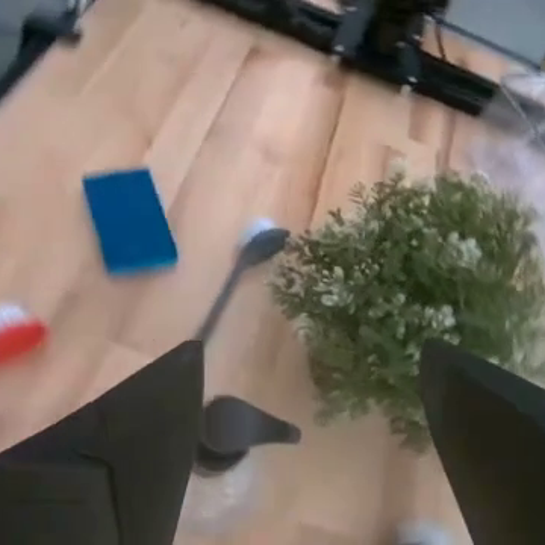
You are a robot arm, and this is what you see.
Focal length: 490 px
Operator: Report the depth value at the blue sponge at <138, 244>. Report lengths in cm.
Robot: 43.3 cm
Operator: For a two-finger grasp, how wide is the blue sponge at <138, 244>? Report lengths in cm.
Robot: 6.2 cm
